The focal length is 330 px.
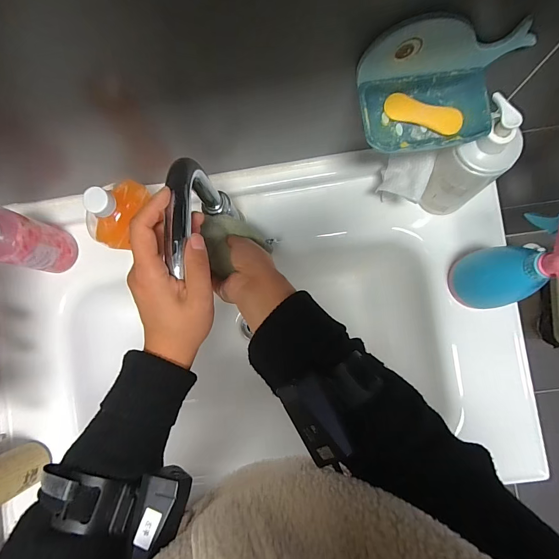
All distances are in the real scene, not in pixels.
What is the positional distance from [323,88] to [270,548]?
51.9 cm

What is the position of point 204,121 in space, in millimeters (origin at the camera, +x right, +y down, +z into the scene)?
(-113, -234, 507)

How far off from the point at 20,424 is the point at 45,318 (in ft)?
0.567

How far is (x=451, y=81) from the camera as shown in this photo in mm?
361

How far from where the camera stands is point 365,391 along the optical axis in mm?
261

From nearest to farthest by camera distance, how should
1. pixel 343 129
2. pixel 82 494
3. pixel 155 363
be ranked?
pixel 82 494 < pixel 155 363 < pixel 343 129

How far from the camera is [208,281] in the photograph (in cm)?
26.8

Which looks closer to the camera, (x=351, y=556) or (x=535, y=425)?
(x=351, y=556)

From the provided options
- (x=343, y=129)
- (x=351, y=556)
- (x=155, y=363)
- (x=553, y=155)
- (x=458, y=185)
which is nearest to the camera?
(x=351, y=556)

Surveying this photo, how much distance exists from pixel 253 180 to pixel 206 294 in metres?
0.297

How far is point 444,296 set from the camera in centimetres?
50.4

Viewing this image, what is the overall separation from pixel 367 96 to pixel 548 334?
100.3cm

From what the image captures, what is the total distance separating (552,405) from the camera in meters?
1.399

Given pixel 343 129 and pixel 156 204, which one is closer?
pixel 156 204

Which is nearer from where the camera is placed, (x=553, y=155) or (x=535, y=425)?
(x=535, y=425)

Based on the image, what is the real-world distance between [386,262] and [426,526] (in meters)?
0.398

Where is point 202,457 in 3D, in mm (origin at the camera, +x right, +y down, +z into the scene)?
(-118, 275, 480)

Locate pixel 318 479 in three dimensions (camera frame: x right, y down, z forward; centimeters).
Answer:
(2.8, 14.5, 22.5)

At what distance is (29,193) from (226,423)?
1.673 feet

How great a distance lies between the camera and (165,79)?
47.4cm

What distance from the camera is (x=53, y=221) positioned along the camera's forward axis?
0.526m

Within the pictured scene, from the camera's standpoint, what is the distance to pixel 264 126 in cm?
51.8

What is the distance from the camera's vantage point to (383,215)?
51.6 centimetres
